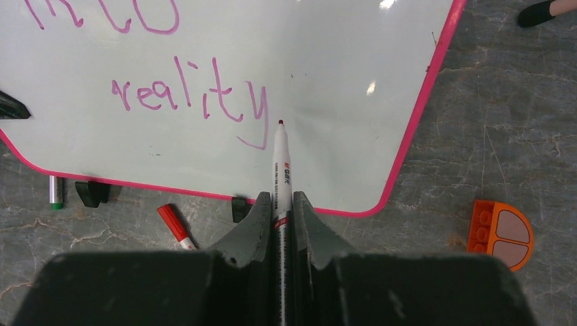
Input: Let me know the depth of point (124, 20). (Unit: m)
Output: Approximately 0.18 metres.
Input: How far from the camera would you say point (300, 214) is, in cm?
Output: The camera is 11 centimetres from point (300, 214).
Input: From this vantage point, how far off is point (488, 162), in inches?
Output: Its depth is about 11 inches.
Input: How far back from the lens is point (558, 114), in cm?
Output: 29 centimetres, roughly.
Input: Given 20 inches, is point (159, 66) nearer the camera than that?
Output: yes
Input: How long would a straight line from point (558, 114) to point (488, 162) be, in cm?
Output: 9 centimetres
